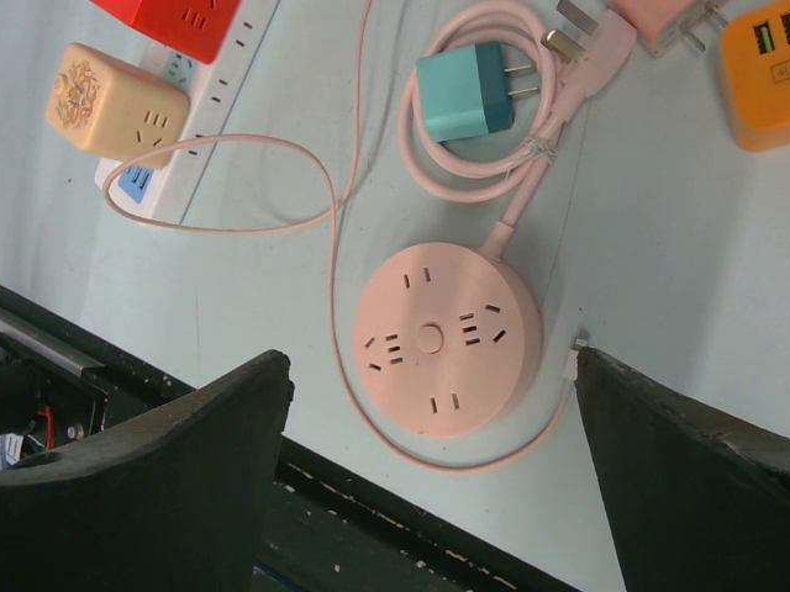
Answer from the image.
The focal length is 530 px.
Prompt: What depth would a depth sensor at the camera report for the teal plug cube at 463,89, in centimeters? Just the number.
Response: 26.4

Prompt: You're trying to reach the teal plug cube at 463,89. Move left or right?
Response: right

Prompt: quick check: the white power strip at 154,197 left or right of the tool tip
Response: left

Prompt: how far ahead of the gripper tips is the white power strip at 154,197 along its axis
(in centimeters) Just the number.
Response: 21.2

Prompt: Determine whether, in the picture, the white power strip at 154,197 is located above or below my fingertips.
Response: above

